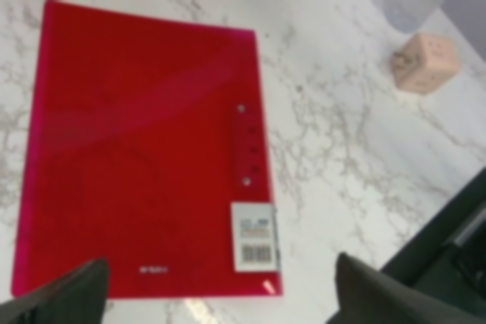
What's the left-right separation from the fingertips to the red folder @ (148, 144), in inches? Left: 2.9 inches.
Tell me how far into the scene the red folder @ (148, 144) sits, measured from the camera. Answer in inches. 15.7 inches.
